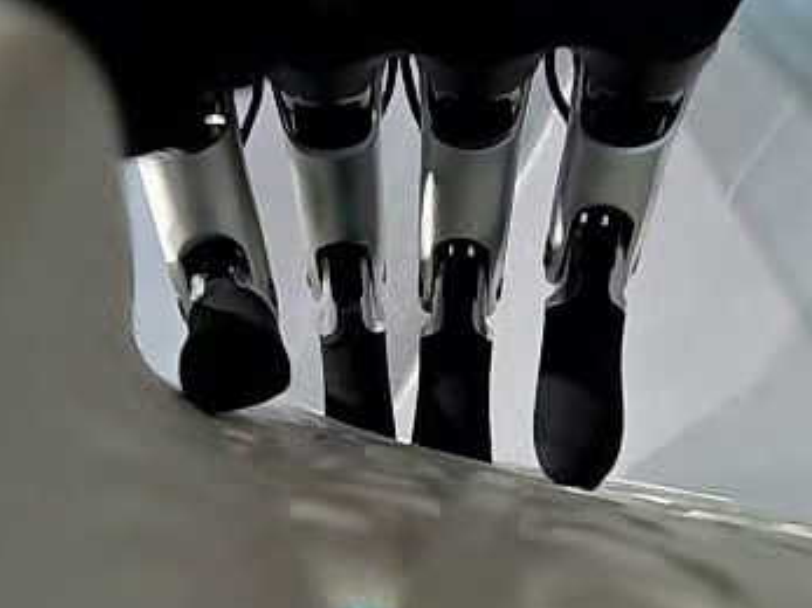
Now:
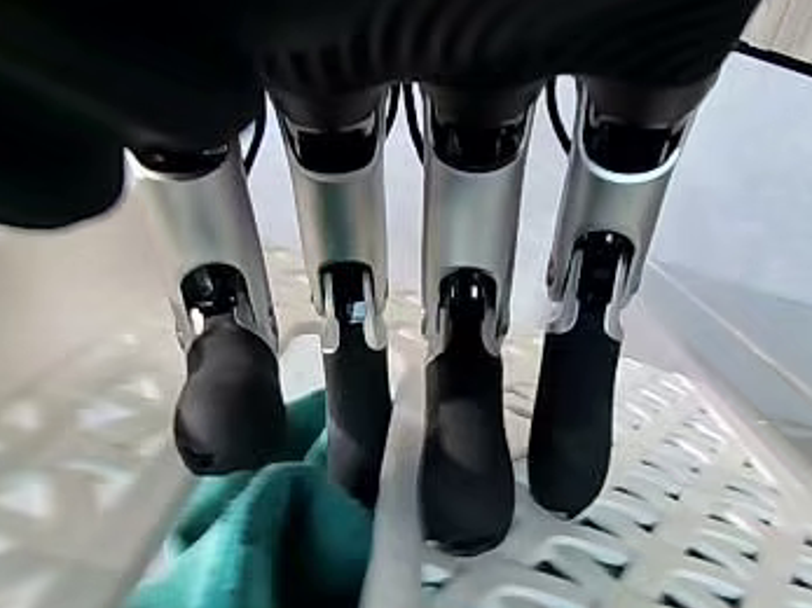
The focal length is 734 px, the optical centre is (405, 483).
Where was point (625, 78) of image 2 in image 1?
on the gripper
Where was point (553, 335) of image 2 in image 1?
on the gripper
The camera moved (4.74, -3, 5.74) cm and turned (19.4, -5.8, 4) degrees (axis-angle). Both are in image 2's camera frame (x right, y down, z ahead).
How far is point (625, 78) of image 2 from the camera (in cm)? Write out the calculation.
Match in image 1: it moves with the camera, so can't triangulate
Depth ~ 9.0 cm
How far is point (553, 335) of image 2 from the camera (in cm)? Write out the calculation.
Match in image 1: it moves with the camera, so can't triangulate
Depth ~ 11.6 cm
